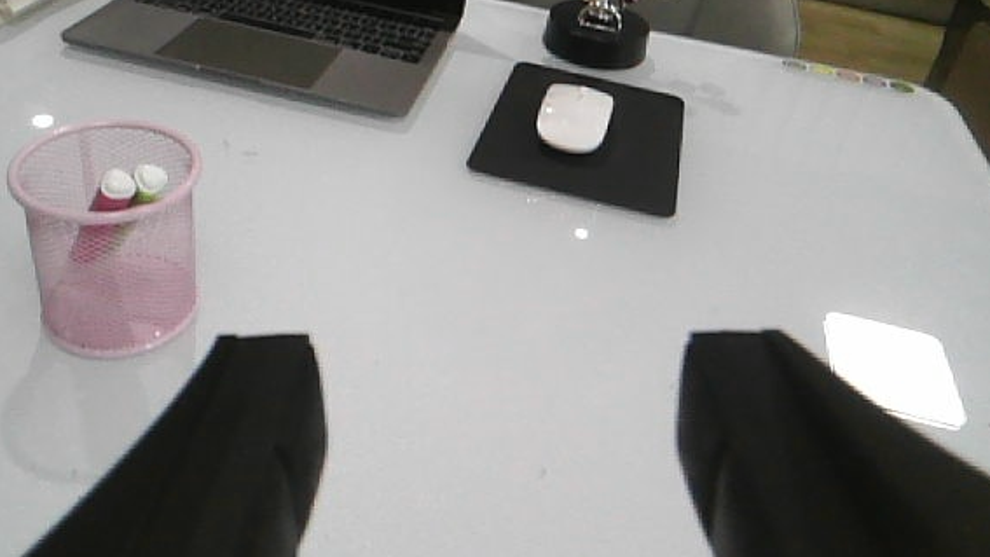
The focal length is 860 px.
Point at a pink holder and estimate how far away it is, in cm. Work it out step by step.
Location: (114, 271)
Edges: (103, 123), (103, 355)
Span in the image = 355 − 123 = 232 px
Physical span ≈ 12.4 cm
Distance from the camera = focal length × physical span / span in the image = 860 × 12.4 / 232 = 46.0 cm
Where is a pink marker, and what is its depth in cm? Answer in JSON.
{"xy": [114, 194], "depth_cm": 39.6}
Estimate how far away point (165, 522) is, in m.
0.08
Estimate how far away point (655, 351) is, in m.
0.52
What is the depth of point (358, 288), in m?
0.53
